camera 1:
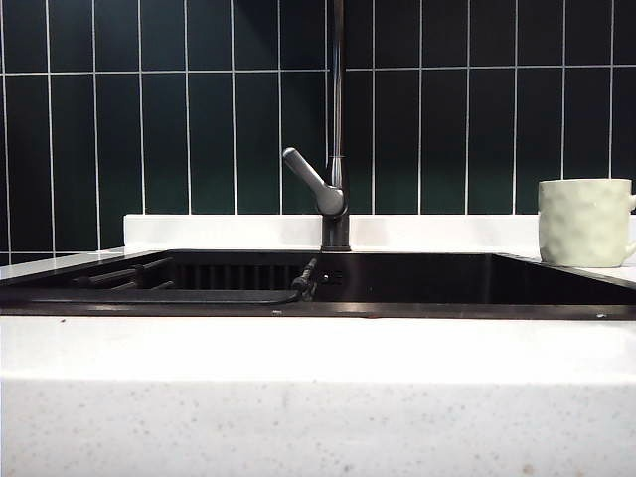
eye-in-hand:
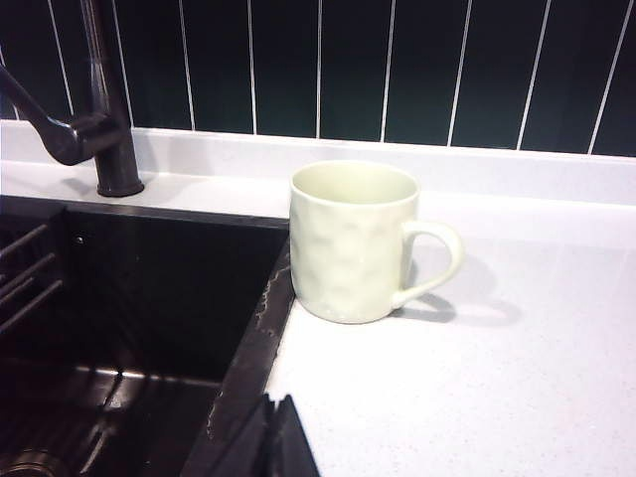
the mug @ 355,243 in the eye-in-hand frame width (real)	11.1 centimetres
